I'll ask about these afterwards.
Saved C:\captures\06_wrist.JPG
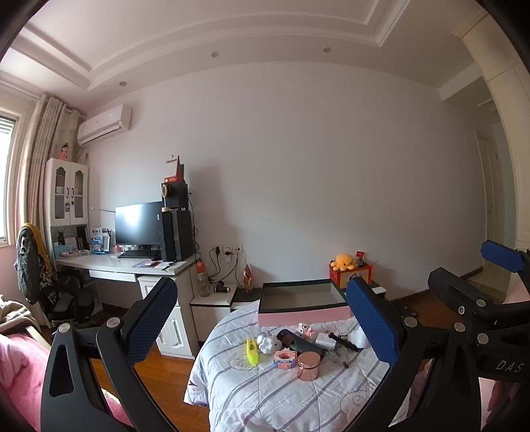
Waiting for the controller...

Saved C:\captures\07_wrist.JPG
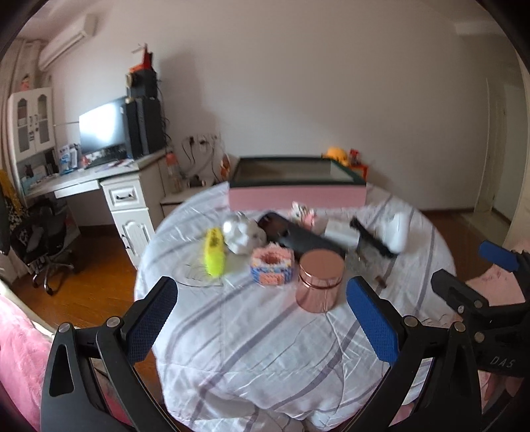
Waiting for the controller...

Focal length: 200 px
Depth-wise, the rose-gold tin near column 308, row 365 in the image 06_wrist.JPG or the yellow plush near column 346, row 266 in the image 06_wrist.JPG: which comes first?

the rose-gold tin

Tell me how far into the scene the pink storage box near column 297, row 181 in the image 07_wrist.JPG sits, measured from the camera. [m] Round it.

0.4 m

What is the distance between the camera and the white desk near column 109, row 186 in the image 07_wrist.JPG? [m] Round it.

0.9 m

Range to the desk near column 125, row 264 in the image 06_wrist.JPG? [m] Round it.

1.3 m

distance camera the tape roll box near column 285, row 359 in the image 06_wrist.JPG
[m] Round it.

0.4 m

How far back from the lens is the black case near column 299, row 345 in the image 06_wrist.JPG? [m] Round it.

0.4 m

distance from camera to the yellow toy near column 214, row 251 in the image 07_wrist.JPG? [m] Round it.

0.3 m

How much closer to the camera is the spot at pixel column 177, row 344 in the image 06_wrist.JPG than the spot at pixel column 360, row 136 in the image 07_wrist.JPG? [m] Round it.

0.2 m

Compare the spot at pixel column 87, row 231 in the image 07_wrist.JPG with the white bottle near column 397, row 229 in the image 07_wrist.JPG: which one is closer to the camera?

the white bottle near column 397, row 229 in the image 07_wrist.JPG

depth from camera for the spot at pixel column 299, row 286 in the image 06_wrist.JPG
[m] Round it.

0.8 m

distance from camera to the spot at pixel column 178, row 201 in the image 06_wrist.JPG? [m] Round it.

1.4 m

